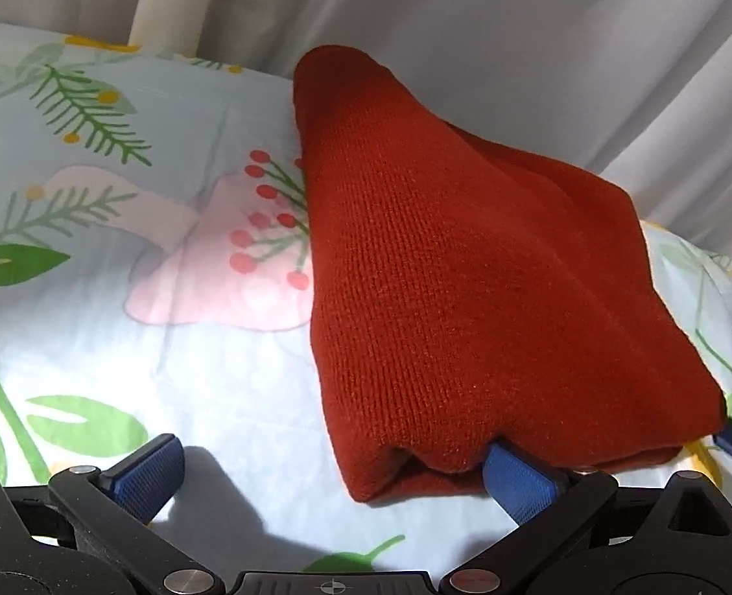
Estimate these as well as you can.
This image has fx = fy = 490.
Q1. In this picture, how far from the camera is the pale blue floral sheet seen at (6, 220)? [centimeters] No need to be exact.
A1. 16 centimeters

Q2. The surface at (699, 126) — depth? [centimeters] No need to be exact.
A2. 40 centimeters

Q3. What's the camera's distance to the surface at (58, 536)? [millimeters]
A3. 77 millimeters

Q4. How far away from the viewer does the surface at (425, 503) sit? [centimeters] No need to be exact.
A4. 16 centimeters

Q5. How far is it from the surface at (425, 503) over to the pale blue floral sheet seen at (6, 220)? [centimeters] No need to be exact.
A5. 20 centimeters

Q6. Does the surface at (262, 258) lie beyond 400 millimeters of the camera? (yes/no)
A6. no

